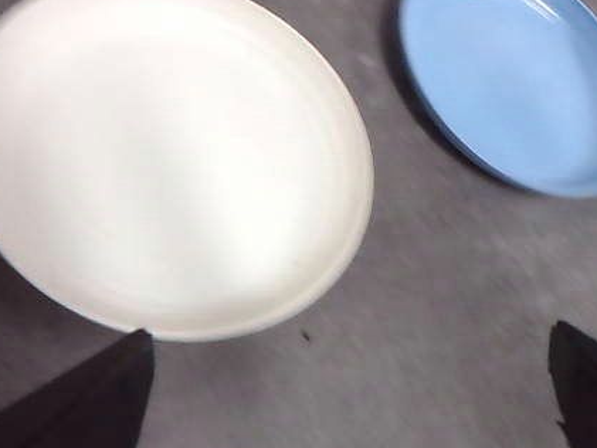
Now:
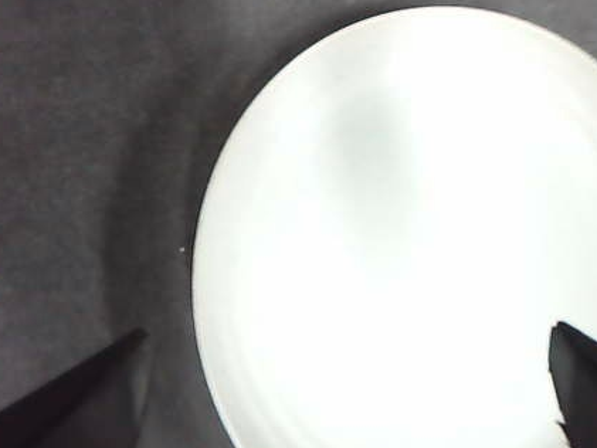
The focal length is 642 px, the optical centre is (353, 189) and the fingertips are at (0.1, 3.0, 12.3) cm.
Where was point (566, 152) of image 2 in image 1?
[258, 72]
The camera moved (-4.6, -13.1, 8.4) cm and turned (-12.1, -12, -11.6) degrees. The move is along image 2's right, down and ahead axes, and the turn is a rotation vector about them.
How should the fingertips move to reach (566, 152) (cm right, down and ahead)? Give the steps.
Match in image 1: (258, 72)
Lens distortion: small
With the camera's turn undone = (258, 72) rotated by (12.1, 12, 11.6) degrees = (432, -79)
Disparity in y = -79 − 152 = -231 px
Pixels from centre = -79 − 189 = -268 px
Depth = (focal length × move down − pixels from centre × move ahead) ÷ disparity = (642 × (-13.1) − (-268) × 8.4) ÷ (-231) = (-8410.2 − (-2251.2)) ÷ (-231) = -6159 ÷ (-231) = 26.7 cm
Right of the camera = (x − centre x) × depth ÷ focal length = (566 − 353) × 26.7 ÷ 642 = 8.9 cm
Down from the camera = (y − centre y) × depth ÷ focal length = (152 − 189) × 26.7 ÷ 642 = -1.5 cm
Offset = (right, down, depth) − fingertips = (8.9, -1.5, 26.7) − (0.1, 3.0, 12.3) = (8.8, -4.5, 14.4) cm
Would the fingertips close on that exact spot? no
